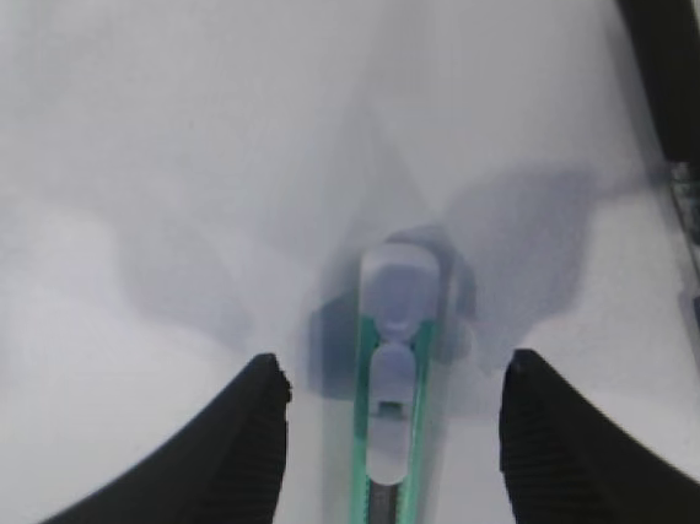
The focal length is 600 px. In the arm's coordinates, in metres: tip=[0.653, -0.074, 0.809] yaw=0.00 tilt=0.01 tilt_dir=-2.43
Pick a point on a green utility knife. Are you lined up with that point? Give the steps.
Green utility knife: at (391, 462)
Spot straight below the gripper: (389, 370)
Offset right in the picture ≈ 0.000 m
Offset up in the picture ≈ -0.021 m
Picture right, in the arm's axes = (cos(yaw), sin(yaw)) = (cos(0.00), sin(0.00)) = (1.000, 0.000)
Picture up, in the arm's axes = (-sin(yaw), cos(yaw)) = (0.000, 1.000)
Move = offset right × picture right + offset up × picture up = 0.000 × (1.000, 0.000) + (-0.021) × (0.000, 1.000) = (0.000, -0.021) m
New position = tip + move = (0.653, -0.074) + (0.000, -0.021) = (0.653, -0.095) m
Length of the move = √(0.000² + (-0.021)²) = 0.021 m
Lined up (within 0.02 m)? 0.021 ≥ 0.02, so no
